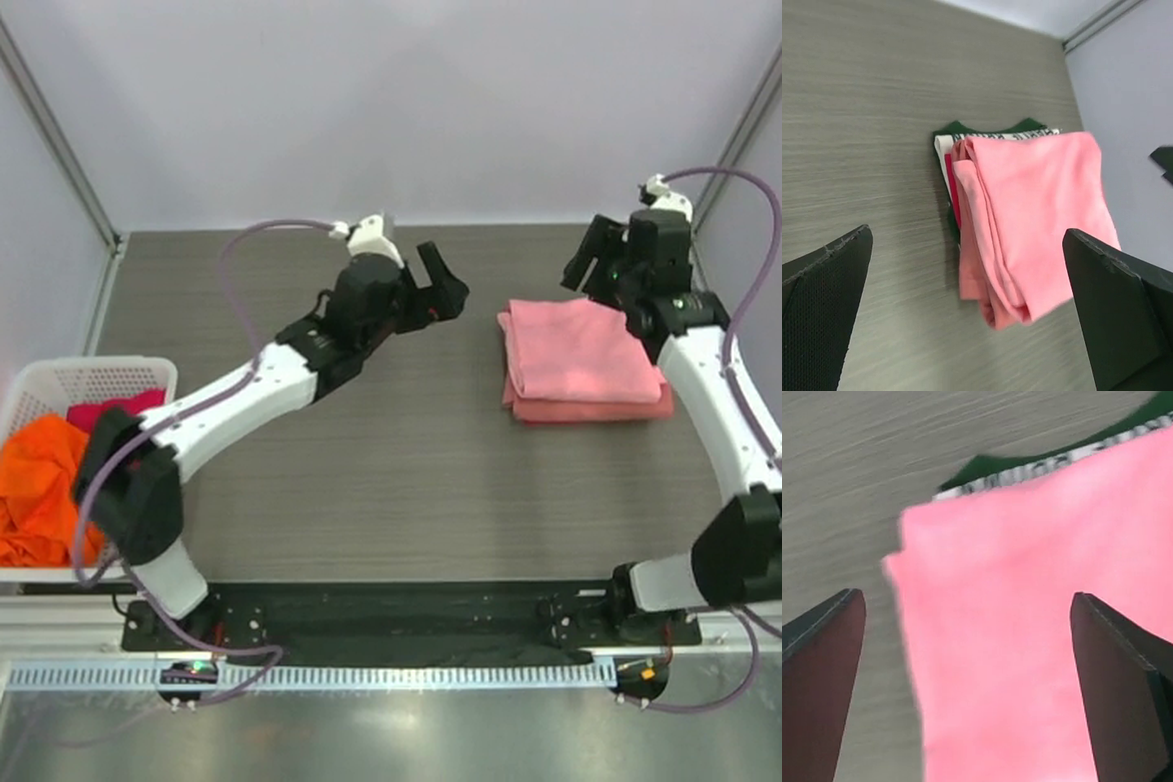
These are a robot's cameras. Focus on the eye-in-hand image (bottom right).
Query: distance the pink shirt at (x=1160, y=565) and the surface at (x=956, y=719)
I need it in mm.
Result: 155 mm.
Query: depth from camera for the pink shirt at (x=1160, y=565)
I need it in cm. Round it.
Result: 29 cm.
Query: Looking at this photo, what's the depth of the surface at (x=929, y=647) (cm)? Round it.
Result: 33 cm.
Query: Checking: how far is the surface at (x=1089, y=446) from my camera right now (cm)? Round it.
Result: 36 cm.
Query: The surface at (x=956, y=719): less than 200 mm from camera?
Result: No.
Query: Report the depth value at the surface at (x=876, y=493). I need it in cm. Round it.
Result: 43 cm.
